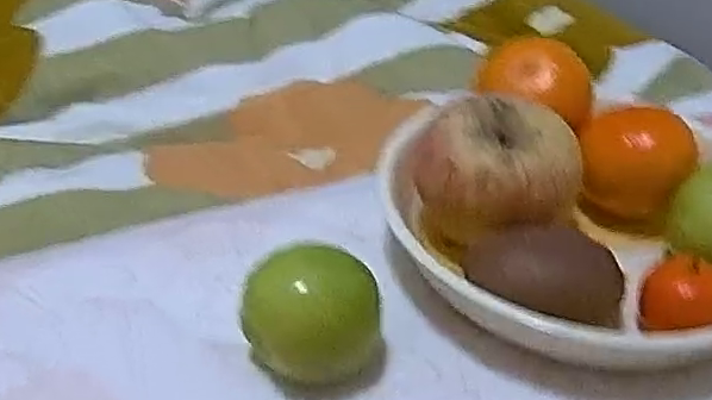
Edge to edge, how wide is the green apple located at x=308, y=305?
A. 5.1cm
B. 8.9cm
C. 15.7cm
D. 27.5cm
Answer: A.
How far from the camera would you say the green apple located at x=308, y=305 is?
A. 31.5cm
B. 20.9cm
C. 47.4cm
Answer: A.
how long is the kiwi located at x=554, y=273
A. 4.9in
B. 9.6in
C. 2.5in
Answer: C.
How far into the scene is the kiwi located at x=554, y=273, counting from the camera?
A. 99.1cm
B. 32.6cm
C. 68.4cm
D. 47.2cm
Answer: B.
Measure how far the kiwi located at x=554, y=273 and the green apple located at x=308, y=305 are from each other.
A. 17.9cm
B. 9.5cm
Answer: B.
